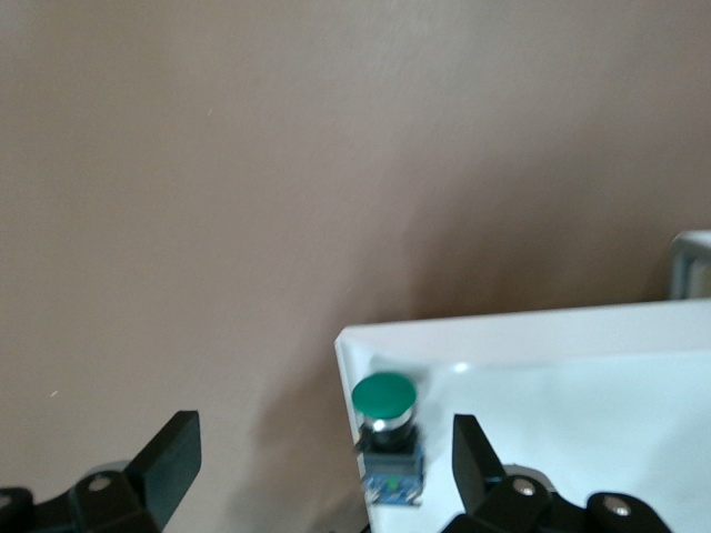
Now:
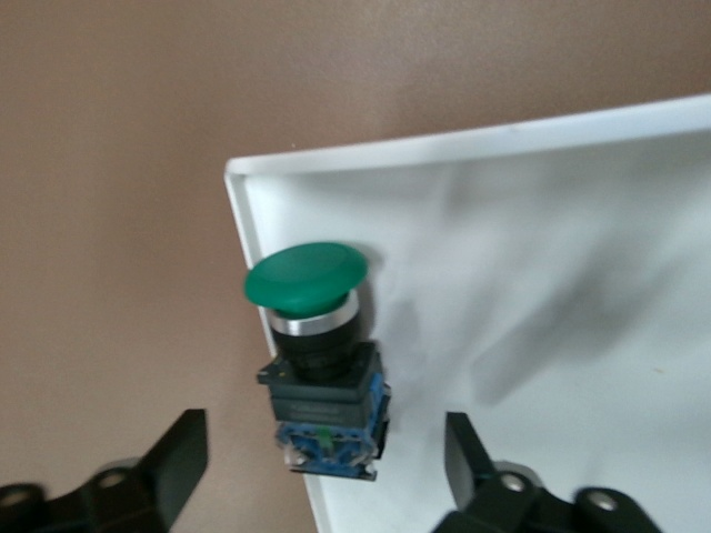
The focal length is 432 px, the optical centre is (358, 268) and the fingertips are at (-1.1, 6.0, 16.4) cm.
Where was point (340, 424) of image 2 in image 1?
[401, 476]
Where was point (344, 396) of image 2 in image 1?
[404, 460]
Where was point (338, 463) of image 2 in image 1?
[399, 499]
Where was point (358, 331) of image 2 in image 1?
[410, 421]
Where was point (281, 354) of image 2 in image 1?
[365, 434]
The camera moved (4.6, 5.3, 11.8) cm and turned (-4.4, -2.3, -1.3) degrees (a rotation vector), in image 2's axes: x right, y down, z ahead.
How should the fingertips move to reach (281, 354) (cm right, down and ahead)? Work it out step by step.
In image 1: (365, 434)
Lens distortion: small
Without the rotation = (365, 434) rotated by (4.4, 2.3, 1.3) degrees = (379, 397)
Disparity in x = 379 - 281 = 98 px
Pixels from centre = 379 - 358 = 21 px
Depth = (focal length × move right - pixels from centre × move ahead) / disparity = (432 × 4.6 - 21 × 11.8) / 98 = (1987.2 - 247.8) / 98 = 1739.4 / 98 = 17.7 cm
Right of the camera = (x - centre x) × depth / focal length = (281 - 358) × 17.7 / 432 = -3.2 cm
Down from the camera = (y - centre y) × depth / focal length = (354 - 268) × 17.7 / 432 = 3.5 cm
From the fingertips = (right, down, depth) - fingertips = (-3.2, 3.5, 17.7) - (-1.1, 6.0, 16.4) = (-2.1, -2.5, 1.3) cm
If I closed now, would that point be between the fingertips? no
